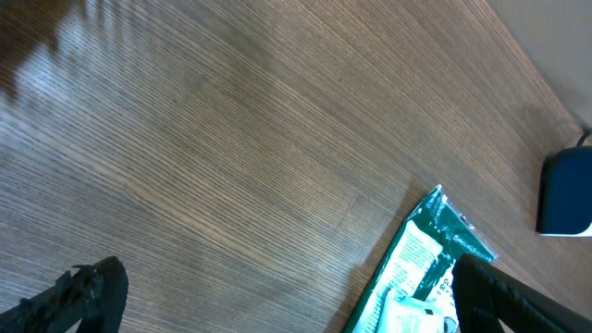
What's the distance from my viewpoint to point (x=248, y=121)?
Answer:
236 millimeters
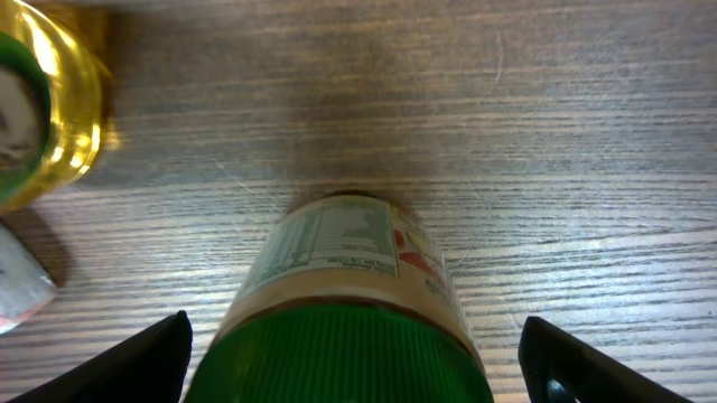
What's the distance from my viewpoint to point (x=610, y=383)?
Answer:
63 millimeters
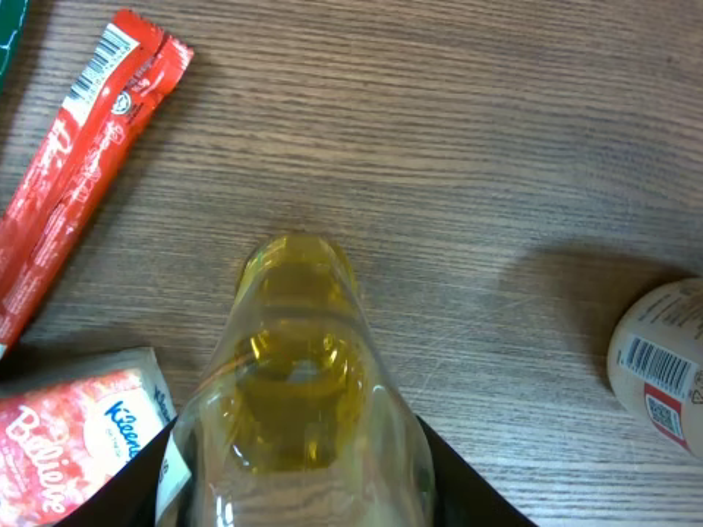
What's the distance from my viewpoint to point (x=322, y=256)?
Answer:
182 millimeters
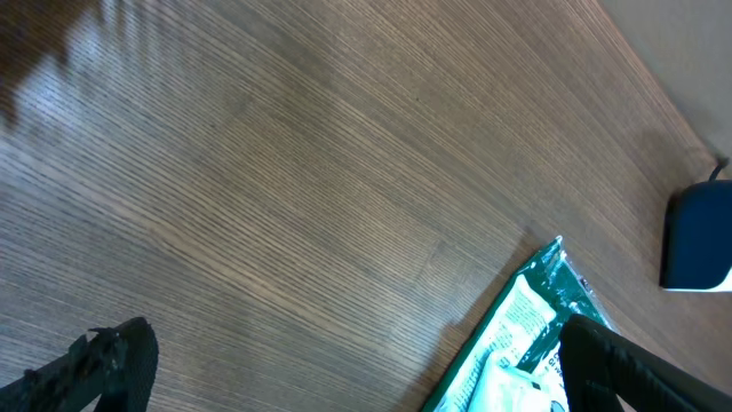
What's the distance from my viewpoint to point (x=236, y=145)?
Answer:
220 millimeters
